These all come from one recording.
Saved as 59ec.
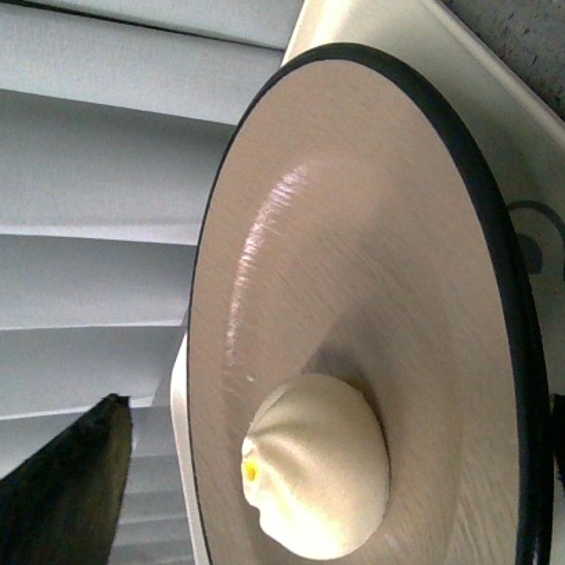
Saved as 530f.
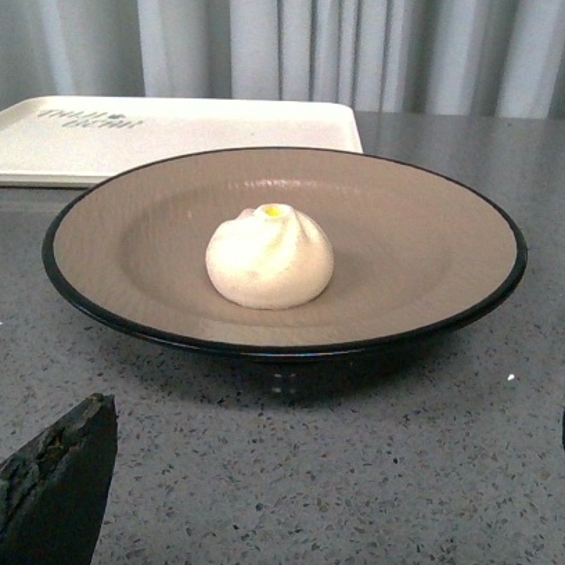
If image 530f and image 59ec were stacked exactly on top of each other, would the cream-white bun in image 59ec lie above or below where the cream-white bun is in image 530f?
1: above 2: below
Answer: 2: below
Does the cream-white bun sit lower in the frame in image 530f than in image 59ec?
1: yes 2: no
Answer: 2: no
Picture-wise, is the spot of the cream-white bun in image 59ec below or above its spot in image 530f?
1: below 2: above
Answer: 1: below
